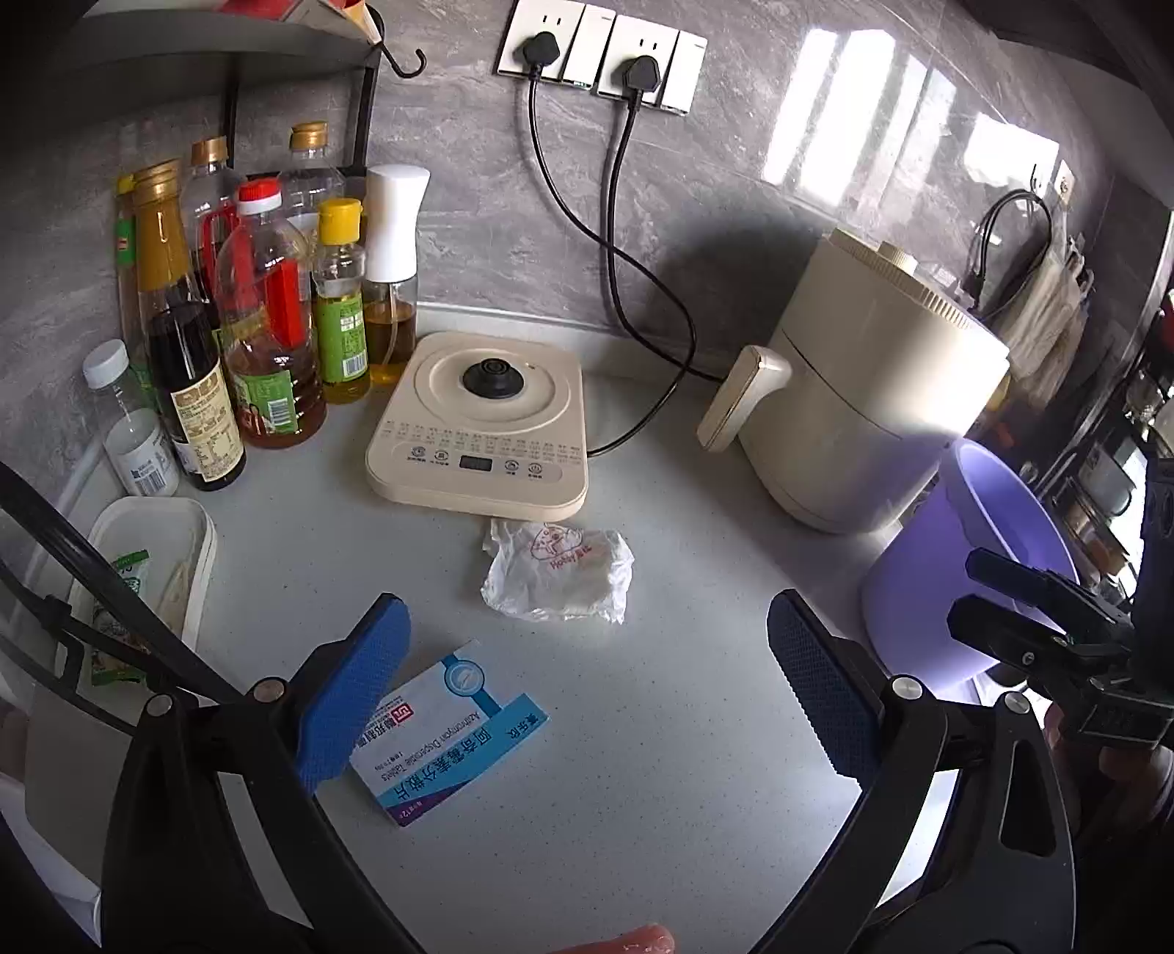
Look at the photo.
From this photo, how wide is the white bag?

~3.7 inches

Say the depth of the big cream air fryer.

~11.8 inches

